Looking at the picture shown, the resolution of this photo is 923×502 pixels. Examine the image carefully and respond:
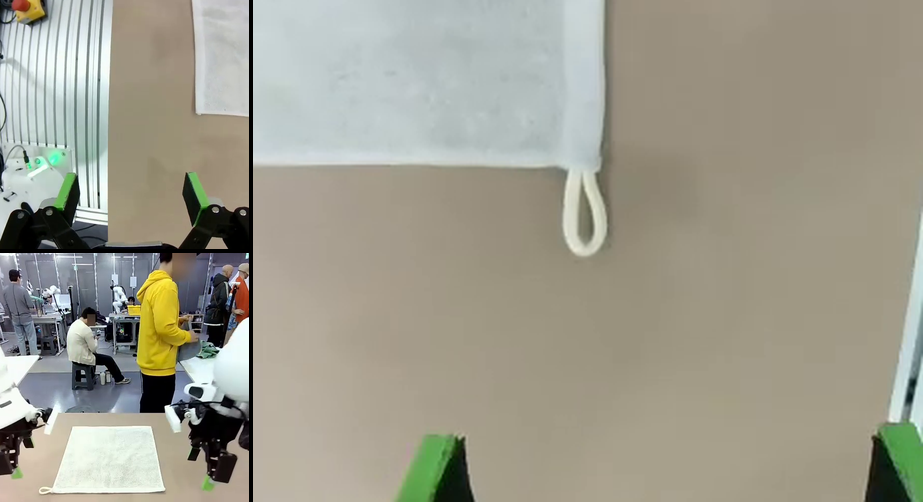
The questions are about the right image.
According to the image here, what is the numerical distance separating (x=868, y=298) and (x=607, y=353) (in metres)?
0.12

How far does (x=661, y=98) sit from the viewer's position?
11.39 inches

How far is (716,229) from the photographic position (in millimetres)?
302

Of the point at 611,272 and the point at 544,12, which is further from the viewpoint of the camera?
the point at 611,272

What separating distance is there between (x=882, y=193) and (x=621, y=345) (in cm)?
13.4

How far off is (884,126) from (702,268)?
9.8cm

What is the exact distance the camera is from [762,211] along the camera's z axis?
0.30 m

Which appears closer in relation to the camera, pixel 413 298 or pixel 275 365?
pixel 413 298

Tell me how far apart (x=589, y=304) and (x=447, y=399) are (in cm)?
9.3

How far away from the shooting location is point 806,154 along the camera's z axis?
28.5 centimetres

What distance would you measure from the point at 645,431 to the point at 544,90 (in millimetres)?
166

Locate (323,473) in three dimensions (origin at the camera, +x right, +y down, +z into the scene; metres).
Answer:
(-0.155, 0.127, 0.387)

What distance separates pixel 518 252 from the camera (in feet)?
1.05

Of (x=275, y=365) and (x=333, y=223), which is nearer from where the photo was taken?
(x=333, y=223)

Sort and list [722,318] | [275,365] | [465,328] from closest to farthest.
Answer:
1. [722,318]
2. [465,328]
3. [275,365]

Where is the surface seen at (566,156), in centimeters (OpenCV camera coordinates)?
(-1.0, -4.0, 30.4)

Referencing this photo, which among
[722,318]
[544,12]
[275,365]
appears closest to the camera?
[544,12]

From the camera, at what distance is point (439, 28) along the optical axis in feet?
0.97

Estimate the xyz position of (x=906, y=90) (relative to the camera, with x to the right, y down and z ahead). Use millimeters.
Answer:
(128, -66, 269)

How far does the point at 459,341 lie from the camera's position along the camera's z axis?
0.34 metres

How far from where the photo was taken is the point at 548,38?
0.29 metres

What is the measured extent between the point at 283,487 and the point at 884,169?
375 mm

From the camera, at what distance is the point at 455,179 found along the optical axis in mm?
316
